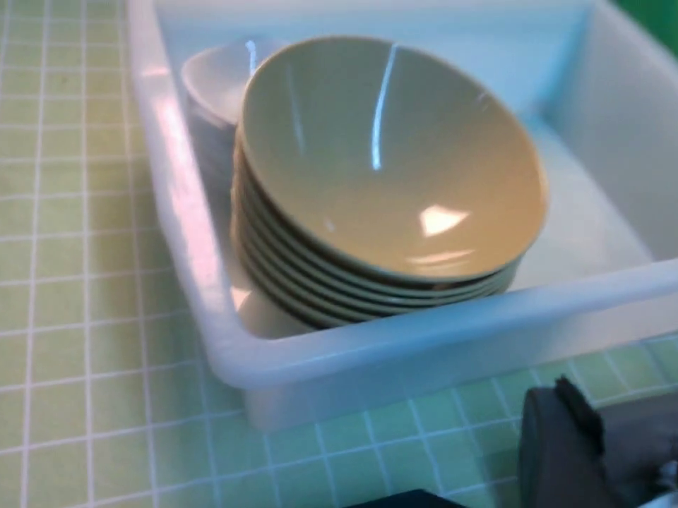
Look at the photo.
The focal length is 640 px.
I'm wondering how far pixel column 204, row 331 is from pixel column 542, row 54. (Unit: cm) I get 56.6 centimeters.
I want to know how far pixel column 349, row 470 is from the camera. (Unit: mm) Around 471 millimeters.
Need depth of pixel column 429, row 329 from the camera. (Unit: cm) Its depth is about 39.1 centimeters.
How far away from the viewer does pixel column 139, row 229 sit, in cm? Roughly 59.6 centimeters.
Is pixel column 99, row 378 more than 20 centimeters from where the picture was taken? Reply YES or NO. YES
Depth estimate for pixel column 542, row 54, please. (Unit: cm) The camera is 74.7 centimeters from pixel column 542, row 54.
